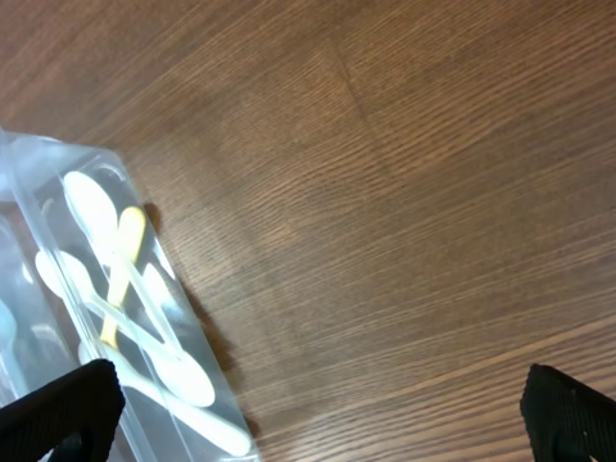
The distance from the camera to the surface at x=67, y=49 is 13.0 inches.
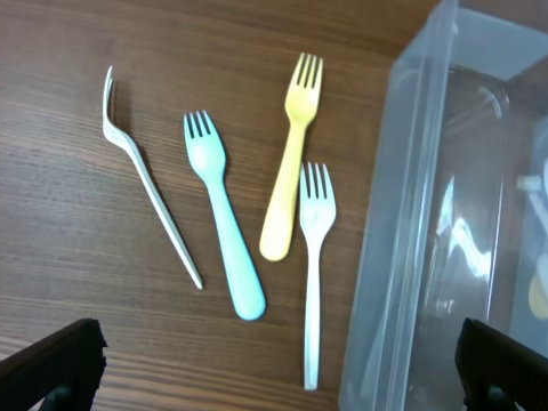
The distance from the camera to the surface at x=344, y=96 is 11.8 inches.
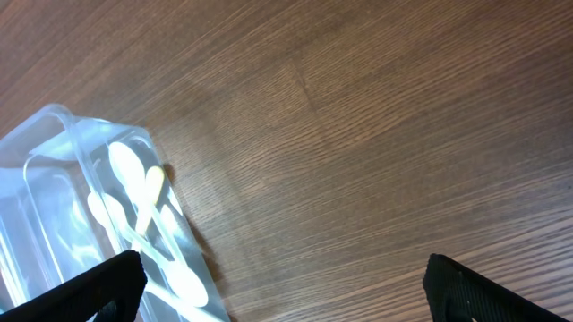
The distance from the camera to the surface at x=289, y=309 is 11.3 inches.
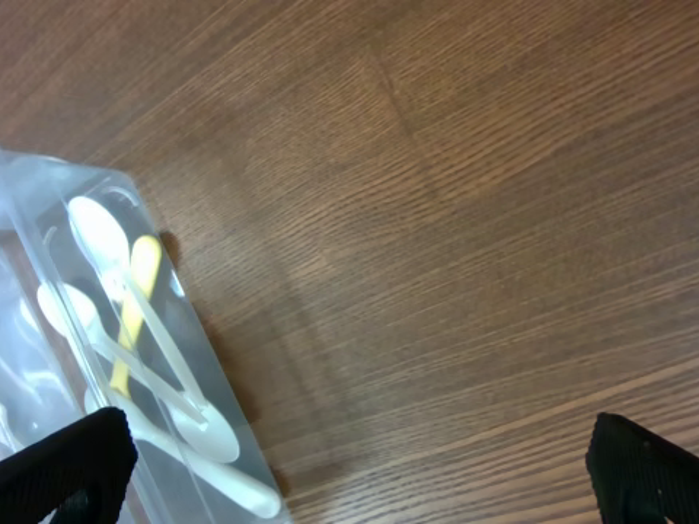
The distance from the camera to the surface at x=353, y=422 is 11.3 inches.
